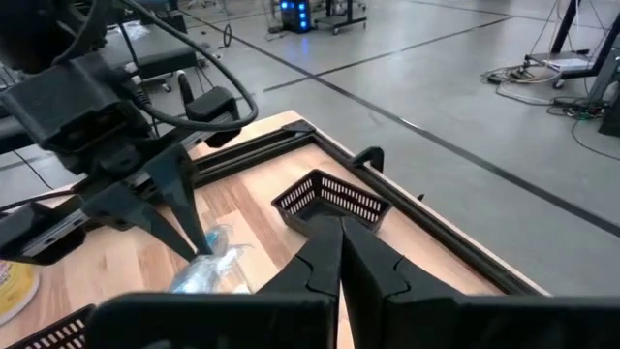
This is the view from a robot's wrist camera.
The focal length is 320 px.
Is the packet at [209, 269] higher or lower than the gripper's aim point in the wrist camera, and by what distance?
A) 8.0 cm down B) 8.0 cm up
=> A)
Along the approach direction, how far must the gripper still advance to reach the packet at [209, 269]?
A) 15.0 cm B) 27.4 cm C) 8.2 cm D) 4.5 cm
=> C)
Is the gripper more to the left than the packet at [209, 269] is?
A) No B) Yes
=> A)
